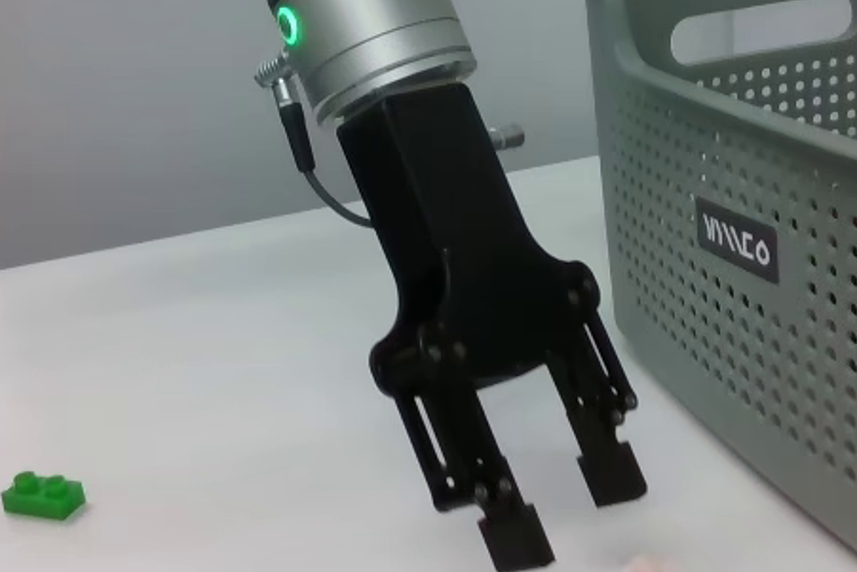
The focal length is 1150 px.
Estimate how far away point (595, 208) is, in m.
0.811
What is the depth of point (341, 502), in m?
0.490
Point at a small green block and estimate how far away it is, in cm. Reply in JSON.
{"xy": [40, 496], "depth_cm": 49.8}
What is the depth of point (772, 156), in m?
0.413
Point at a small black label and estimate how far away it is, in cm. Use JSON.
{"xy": [732, 236], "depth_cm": 45.2}
